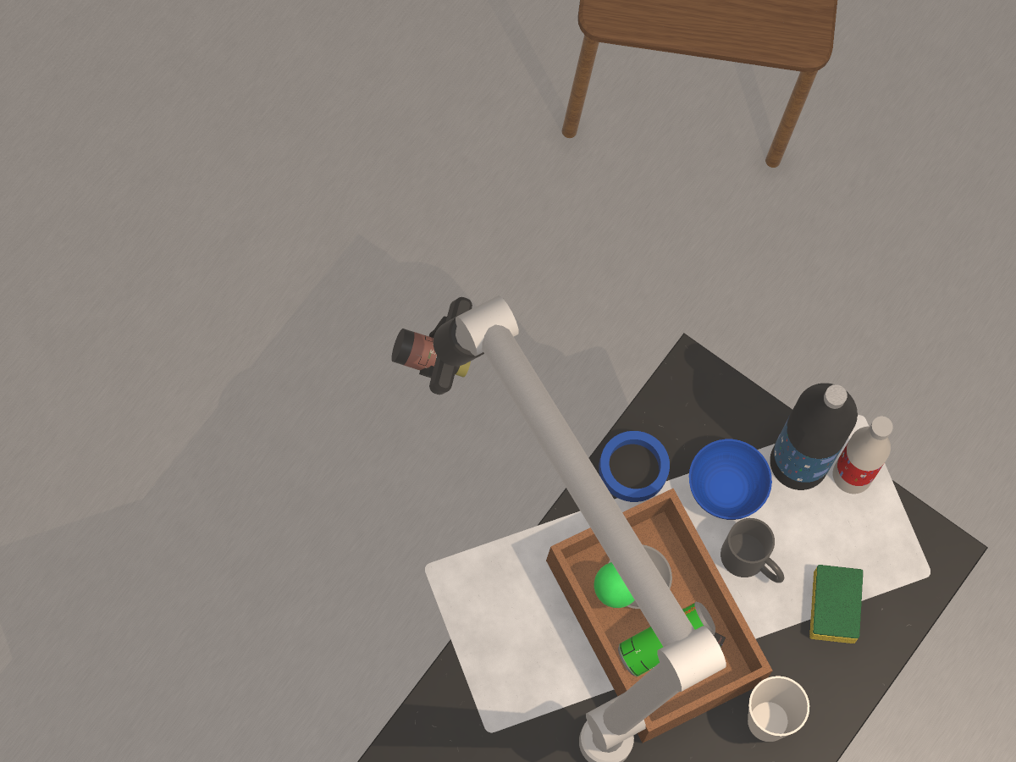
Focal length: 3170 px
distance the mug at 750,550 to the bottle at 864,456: 0.23 m.
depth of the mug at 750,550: 4.62 m.
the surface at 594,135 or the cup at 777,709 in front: The cup at 777,709.
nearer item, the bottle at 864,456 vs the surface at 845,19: The bottle at 864,456.
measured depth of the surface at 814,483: 4.64 m.
